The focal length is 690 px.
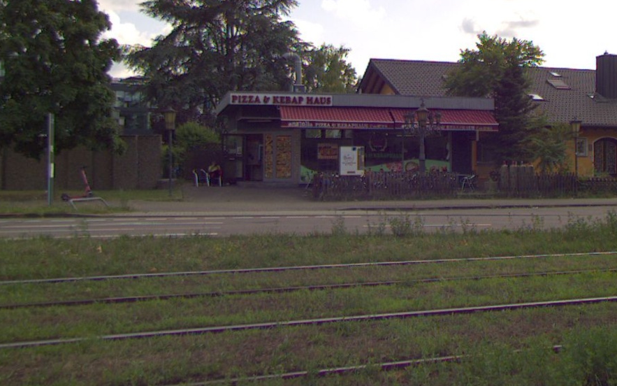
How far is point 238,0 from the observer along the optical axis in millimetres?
56296

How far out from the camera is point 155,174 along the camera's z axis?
30.8m

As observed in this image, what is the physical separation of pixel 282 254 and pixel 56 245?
3.18m

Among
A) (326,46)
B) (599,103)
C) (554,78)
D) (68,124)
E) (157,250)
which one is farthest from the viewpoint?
(326,46)

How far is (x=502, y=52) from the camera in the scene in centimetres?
3144

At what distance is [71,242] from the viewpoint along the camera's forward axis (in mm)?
10601

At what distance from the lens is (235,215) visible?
1701 cm

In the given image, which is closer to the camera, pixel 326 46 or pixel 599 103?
pixel 599 103

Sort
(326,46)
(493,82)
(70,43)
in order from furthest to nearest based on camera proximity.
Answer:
(326,46), (493,82), (70,43)

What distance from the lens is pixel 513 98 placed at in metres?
30.4

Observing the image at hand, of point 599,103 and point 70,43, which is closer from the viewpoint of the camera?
point 70,43

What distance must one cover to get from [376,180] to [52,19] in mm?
13900

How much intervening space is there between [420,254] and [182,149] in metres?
28.6

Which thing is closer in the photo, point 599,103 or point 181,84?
point 599,103

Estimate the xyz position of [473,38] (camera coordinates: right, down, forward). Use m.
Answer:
(7.95, -7.15, 32.12)

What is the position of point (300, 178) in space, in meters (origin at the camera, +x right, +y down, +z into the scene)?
(-0.28, -0.61, 30.71)

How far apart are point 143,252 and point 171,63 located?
47.4 m

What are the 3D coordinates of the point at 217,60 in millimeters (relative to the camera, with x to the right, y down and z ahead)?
(-7703, -11103, 60653)

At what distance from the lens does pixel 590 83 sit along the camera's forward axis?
40.9 meters

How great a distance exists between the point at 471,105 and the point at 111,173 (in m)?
16.1

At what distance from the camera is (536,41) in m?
31.9

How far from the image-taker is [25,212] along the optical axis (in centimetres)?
1893

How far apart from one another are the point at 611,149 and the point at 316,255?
3187cm
